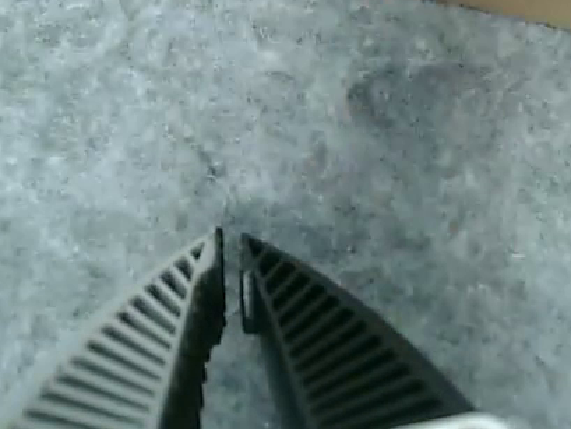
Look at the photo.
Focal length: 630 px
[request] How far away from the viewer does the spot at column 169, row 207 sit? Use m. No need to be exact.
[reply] 0.14 m.
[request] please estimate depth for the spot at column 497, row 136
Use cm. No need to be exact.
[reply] 15 cm.
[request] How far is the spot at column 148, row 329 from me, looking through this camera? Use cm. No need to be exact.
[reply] 10 cm.
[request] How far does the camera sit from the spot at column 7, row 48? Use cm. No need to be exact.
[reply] 14 cm.
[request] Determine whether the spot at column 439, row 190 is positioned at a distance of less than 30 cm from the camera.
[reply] Yes.
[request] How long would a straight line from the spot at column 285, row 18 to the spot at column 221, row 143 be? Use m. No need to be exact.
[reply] 0.04 m.
